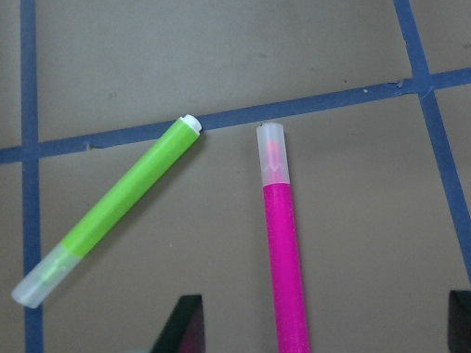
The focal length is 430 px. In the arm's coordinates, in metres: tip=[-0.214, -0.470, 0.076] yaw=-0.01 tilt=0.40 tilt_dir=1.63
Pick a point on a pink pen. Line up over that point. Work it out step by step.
Pink pen: pixel (293, 345)
Going straight down, the gripper lands at: (319, 298)
Error right in the picture: about -0.014 m
Error up in the picture: about -0.022 m
Picture right, in the arm's axes = (cos(yaw), sin(yaw)) = (cos(-0.01), sin(-0.01)) = (1.000, -0.010)
Picture up, in the arm's axes = (-sin(yaw), cos(yaw)) = (0.010, 1.000)
Move = error right * picture right + error up * picture up = -0.014 * (1.000, -0.010) + (-0.022) * (0.010, 1.000) = (-0.014, -0.022) m
Goal = tip + move = (-0.214, -0.470) + (-0.014, -0.022) = (-0.228, -0.492) m
Length of the move = sqrt((-0.014)^2 + (-0.022)^2) = 0.026 m
Lined up already (within 0.02 m)? 0.026 >= 0.02, so no
